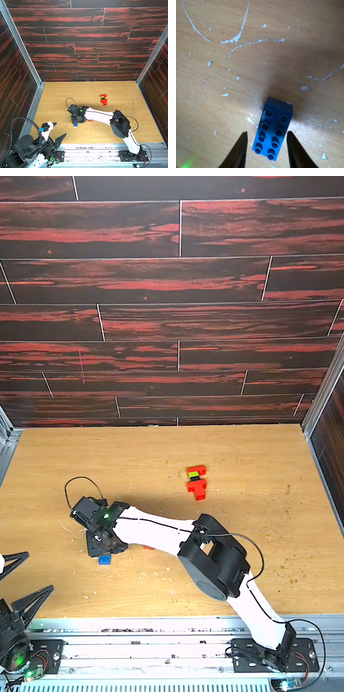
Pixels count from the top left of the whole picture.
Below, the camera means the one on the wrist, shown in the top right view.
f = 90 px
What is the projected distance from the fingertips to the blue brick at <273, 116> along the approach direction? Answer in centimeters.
1.2cm more.
